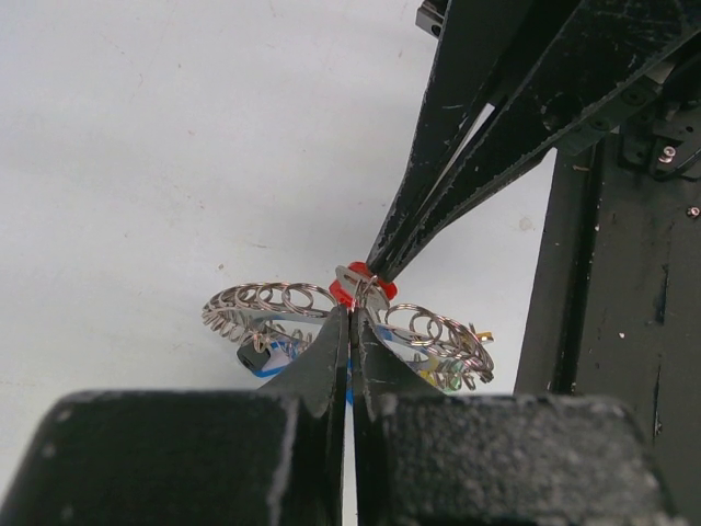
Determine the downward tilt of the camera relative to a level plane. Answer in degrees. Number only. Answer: 72
